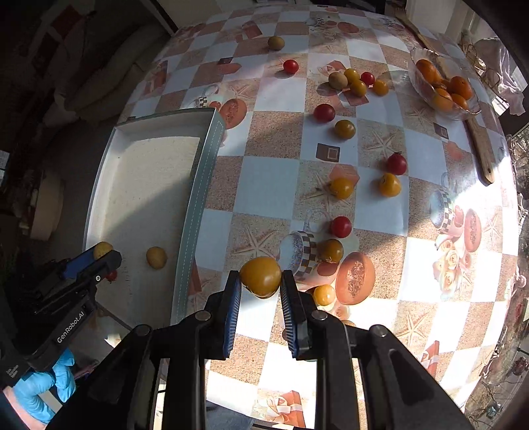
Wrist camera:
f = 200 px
Ignore everything else; how wide is the yellow tomato at (261,276)?
Answer: 2.3 cm
How much is the distance from the table at (271,96) to the yellow tomato at (261,276)?
Answer: 23.1 cm
farther from camera: the yellow tomato at (261,276) or the table at (271,96)?
Answer: The table
